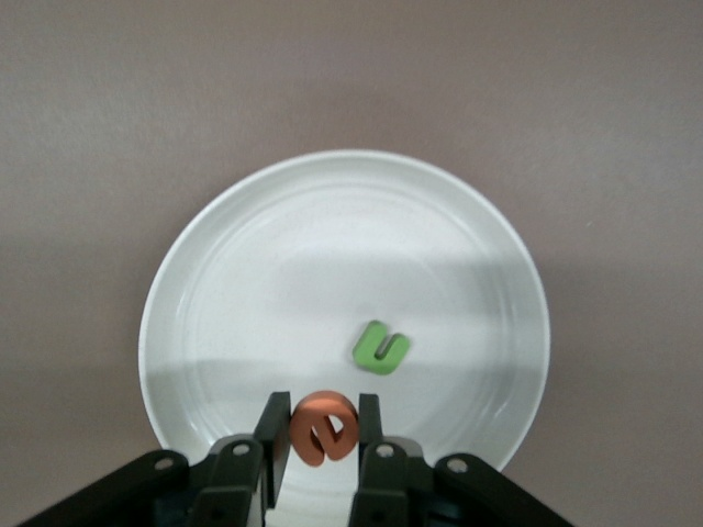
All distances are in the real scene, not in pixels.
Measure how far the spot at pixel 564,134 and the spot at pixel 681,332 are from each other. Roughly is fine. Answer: approx. 14 centimetres
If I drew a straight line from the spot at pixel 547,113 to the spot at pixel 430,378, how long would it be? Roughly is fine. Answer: approx. 16 centimetres
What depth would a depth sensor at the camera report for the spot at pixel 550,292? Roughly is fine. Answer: approx. 24 centimetres
